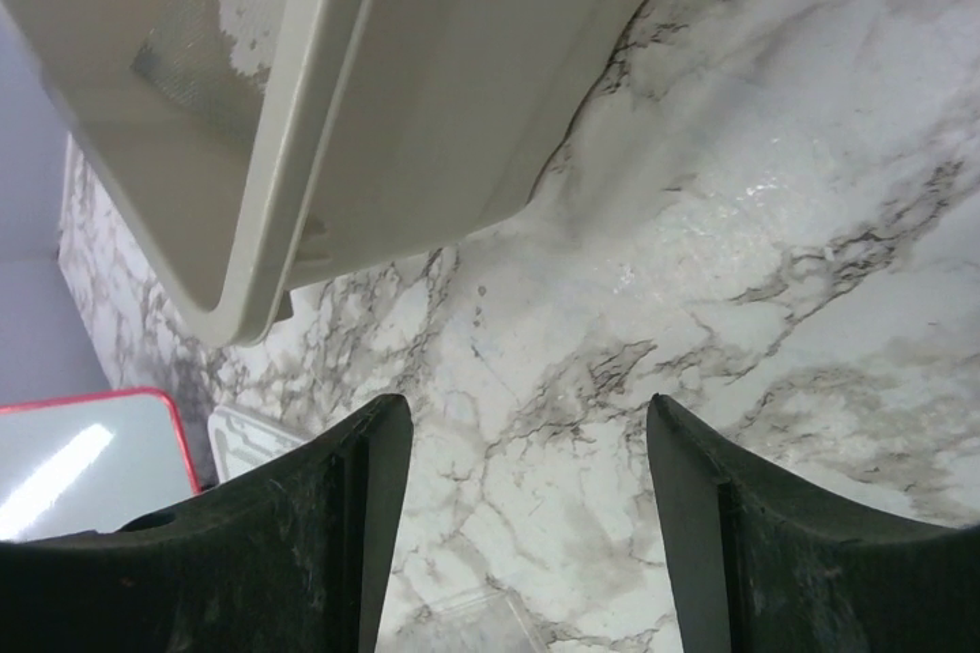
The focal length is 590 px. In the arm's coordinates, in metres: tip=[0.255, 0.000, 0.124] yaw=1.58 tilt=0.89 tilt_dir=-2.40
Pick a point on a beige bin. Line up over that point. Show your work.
Beige bin: at (418, 95)
Spot straight below the gripper: (716, 322)
Offset right in the picture ≈ -0.039 m
Offset up in the picture ≈ 0.076 m
Picture right, in the arm's axes = (cos(yaw), sin(yaw)) = (cos(1.58), sin(1.58)) = (-0.009, 1.000)
Picture up, in the arm's axes = (-sin(yaw), cos(yaw)) = (-1.000, -0.009)
Move = offset right * picture right + offset up * picture up = -0.039 * (-0.009, 1.000) + 0.076 * (-1.000, -0.009) = (-0.076, -0.040) m
New position = tip + move = (0.255, 0.000) + (-0.076, -0.040) = (0.179, -0.040) m
Length of the move = sqrt((-0.076)^2 + (-0.040)^2) = 0.086 m
Lined up before the move (within 0.02 m)? 0.086 >= 0.02, so no
